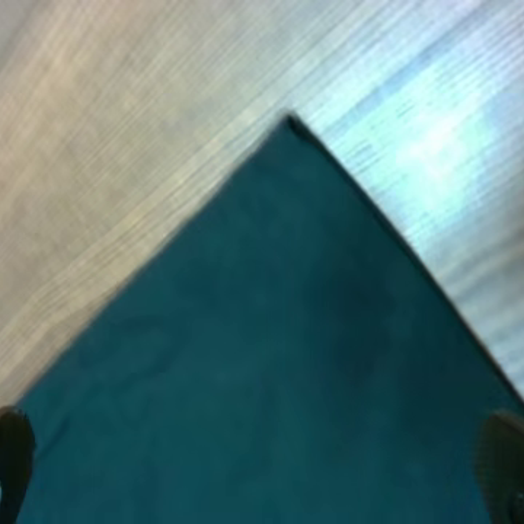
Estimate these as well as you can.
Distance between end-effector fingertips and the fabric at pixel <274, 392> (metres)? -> 0.163 m
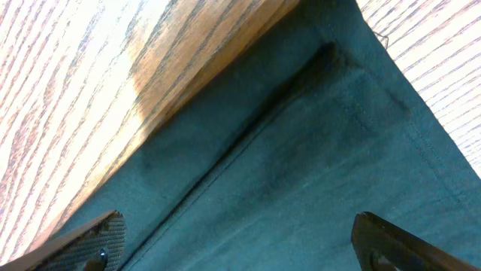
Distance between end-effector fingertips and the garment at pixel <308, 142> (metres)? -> 0.082 m
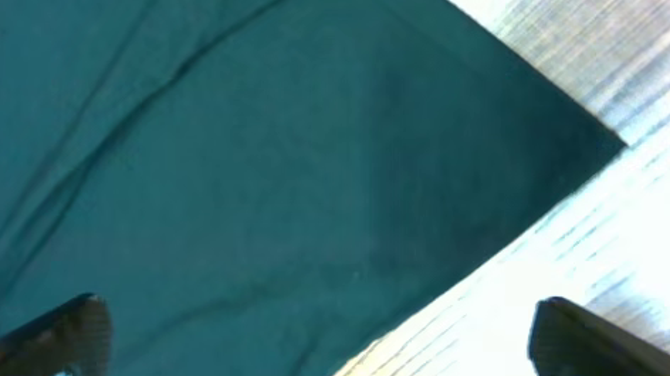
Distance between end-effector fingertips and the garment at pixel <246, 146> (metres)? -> 0.189 m
